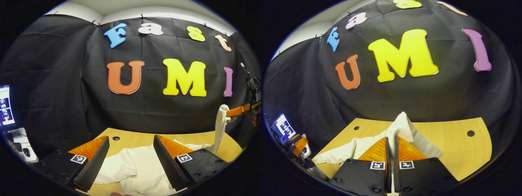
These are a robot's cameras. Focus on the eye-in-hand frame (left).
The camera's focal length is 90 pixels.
distance camera to the white garment near <136, 165> = 288 millimetres
camera range to point <89, 67> = 695 millimetres
farthest of point <155, 50> and point <87, 109> = Point <87, 109>
point <163, 47> range from camera = 553 millimetres
range to point <168, 111> = 602 millimetres
point <118, 113> depth value = 706 millimetres
